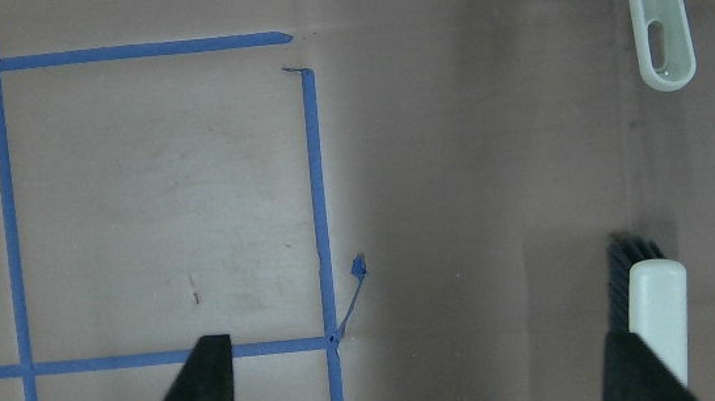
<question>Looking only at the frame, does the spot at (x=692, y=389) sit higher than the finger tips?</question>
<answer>no</answer>
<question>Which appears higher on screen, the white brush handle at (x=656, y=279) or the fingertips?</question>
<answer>the white brush handle at (x=656, y=279)</answer>
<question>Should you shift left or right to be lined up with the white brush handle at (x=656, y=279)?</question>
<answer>right</answer>
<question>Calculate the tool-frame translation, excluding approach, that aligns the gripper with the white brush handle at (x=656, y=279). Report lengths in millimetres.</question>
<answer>right: 175, then down: 73</answer>
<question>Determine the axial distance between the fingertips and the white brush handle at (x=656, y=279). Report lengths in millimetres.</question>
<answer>244</answer>
